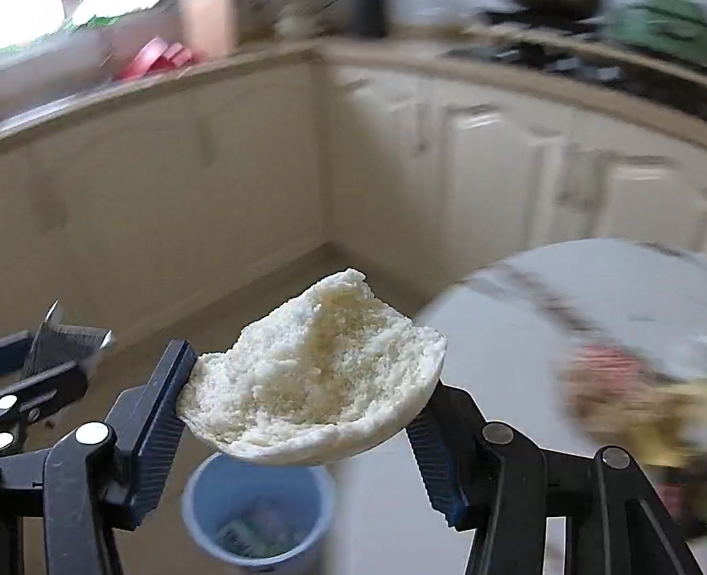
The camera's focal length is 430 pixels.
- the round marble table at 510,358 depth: 28.3 centimeters
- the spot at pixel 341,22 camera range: 145.8 centimeters
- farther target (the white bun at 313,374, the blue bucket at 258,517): the blue bucket
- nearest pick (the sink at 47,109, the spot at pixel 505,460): the spot at pixel 505,460
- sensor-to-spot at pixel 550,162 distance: 79.2 centimeters
